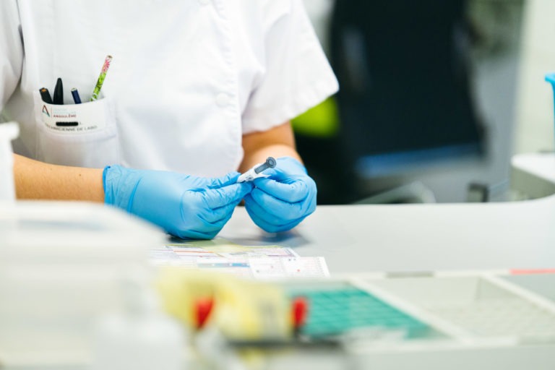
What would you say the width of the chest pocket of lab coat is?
11 cm
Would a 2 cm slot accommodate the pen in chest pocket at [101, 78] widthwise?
yes
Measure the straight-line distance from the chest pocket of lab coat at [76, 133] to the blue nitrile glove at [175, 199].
20 cm
